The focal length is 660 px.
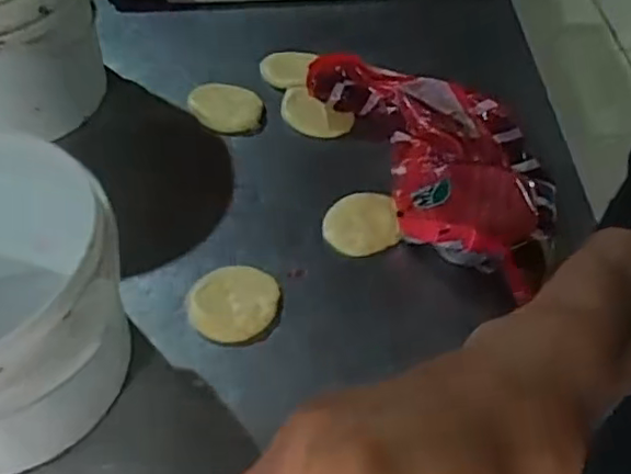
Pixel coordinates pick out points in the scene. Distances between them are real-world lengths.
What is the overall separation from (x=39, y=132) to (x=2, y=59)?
12.7cm

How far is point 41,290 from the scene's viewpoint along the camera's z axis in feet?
2.048

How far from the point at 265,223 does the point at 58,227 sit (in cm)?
19.5

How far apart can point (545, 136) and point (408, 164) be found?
0.154 meters

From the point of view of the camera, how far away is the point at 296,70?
767mm

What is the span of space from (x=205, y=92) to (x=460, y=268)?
353 mm

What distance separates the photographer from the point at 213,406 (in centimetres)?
53.6

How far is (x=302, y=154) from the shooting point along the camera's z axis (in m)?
0.715

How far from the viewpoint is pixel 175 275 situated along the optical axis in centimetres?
62.4

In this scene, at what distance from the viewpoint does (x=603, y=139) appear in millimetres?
1891

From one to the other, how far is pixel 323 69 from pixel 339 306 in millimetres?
274

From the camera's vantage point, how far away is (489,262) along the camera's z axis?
619 millimetres

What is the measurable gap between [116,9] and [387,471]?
825mm

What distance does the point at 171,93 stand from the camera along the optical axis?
2.569 ft

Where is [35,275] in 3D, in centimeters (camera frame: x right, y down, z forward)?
(-26.2, 3.6, 61.9)

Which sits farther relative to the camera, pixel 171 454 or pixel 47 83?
pixel 47 83

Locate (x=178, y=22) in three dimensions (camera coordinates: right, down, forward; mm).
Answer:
(-183, -285, 880)

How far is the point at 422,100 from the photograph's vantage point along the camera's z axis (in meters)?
0.682

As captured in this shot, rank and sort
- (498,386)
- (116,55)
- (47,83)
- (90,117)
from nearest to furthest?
1. (498,386)
2. (47,83)
3. (90,117)
4. (116,55)

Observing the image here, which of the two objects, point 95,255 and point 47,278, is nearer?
point 95,255

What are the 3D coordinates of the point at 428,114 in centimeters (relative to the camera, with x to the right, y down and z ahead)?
(11.6, -12.5, 67.4)

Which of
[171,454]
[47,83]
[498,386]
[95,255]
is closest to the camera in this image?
[498,386]

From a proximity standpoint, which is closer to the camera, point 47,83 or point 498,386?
point 498,386
